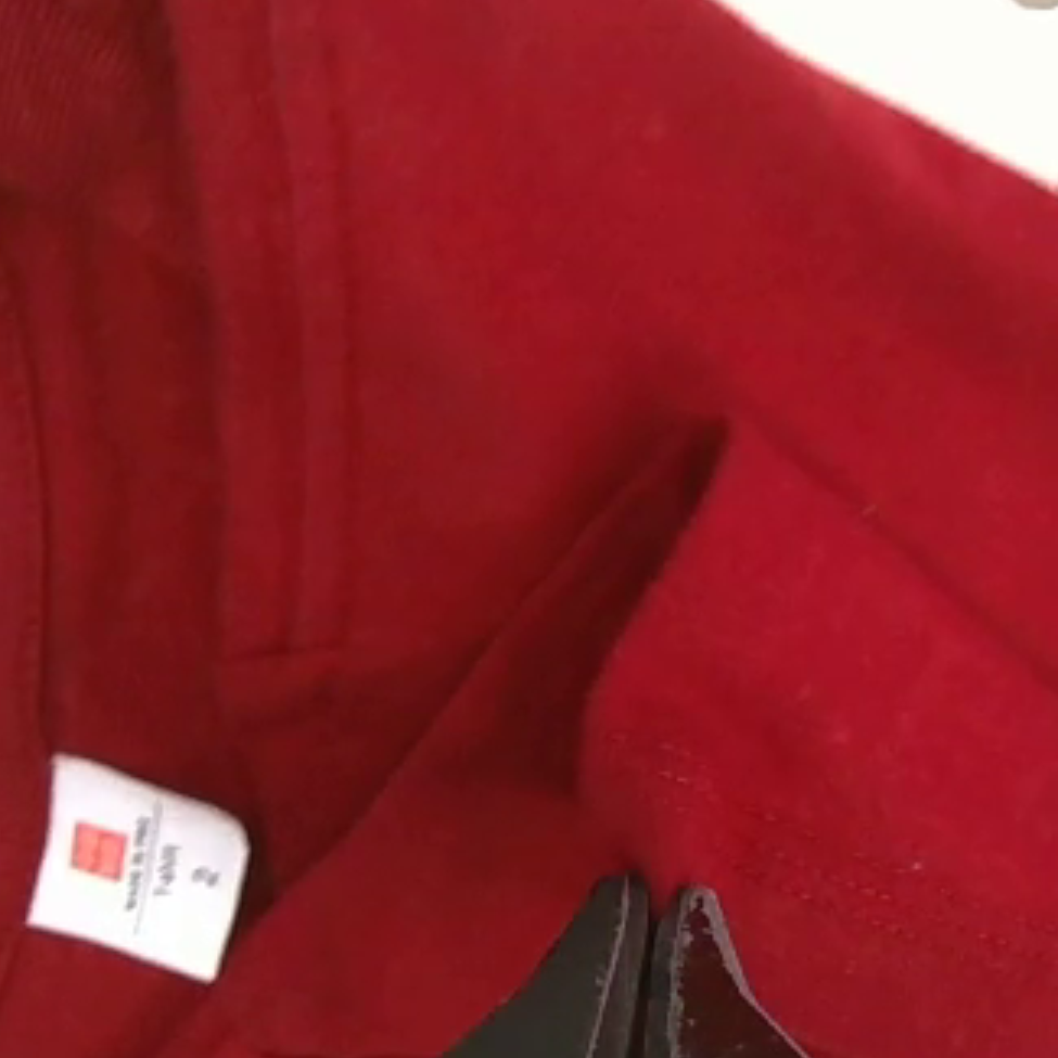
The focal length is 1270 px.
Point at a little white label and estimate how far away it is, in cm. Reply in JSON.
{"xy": [141, 867], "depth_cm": 16.4}
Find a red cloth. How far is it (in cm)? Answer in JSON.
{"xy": [382, 392], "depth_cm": 14.9}
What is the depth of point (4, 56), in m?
0.125
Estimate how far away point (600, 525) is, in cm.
16.7
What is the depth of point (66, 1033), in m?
0.170
